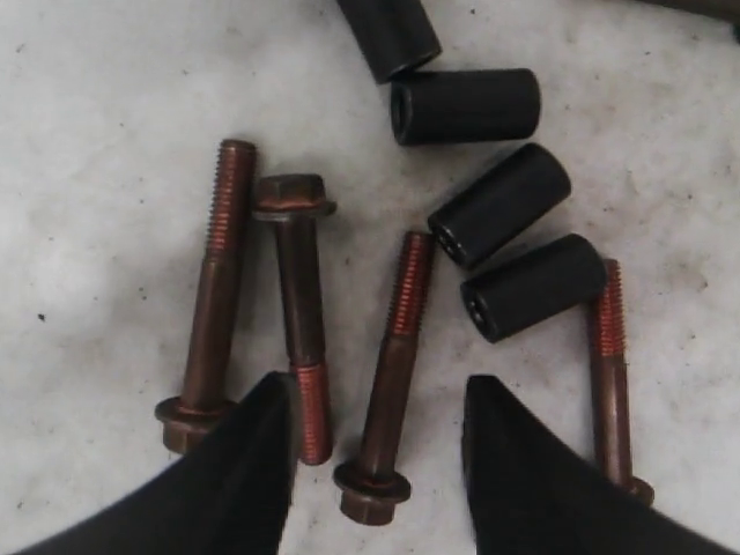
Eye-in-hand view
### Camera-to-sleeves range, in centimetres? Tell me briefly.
The depth of the sleeves is 13.1 centimeters.

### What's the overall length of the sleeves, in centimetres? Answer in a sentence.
Measured along its longest side, the sleeves are about 3.3 centimeters.

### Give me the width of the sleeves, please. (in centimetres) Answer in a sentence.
Side to side, the width of the sleeves is about 1.6 centimeters.

